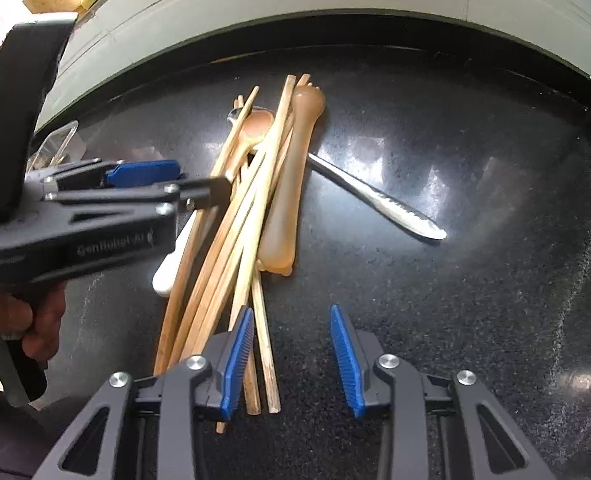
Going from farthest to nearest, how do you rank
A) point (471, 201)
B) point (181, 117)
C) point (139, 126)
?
point (139, 126) → point (181, 117) → point (471, 201)

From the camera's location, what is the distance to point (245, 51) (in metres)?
0.248

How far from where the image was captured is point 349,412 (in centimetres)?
10.7

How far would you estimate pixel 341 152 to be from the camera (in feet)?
0.537

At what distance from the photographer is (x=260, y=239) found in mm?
142

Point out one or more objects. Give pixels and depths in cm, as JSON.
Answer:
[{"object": "black desk", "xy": [484, 310], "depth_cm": 10.8}]

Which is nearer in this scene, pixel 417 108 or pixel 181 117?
pixel 417 108

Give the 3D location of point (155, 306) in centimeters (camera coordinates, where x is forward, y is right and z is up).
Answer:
(15.4, -9.4, -4.4)

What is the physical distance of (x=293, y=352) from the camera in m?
0.125

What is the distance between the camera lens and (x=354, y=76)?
0.193m

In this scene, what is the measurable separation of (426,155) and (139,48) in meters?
0.395

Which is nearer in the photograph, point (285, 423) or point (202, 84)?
point (285, 423)

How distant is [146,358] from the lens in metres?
0.142

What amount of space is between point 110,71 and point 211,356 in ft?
1.558

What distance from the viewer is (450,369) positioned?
0.103m

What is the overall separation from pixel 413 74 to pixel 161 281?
0.254m

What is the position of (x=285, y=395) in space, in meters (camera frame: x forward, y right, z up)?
(0.117, -0.005, -0.079)

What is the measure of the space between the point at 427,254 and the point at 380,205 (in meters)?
0.038
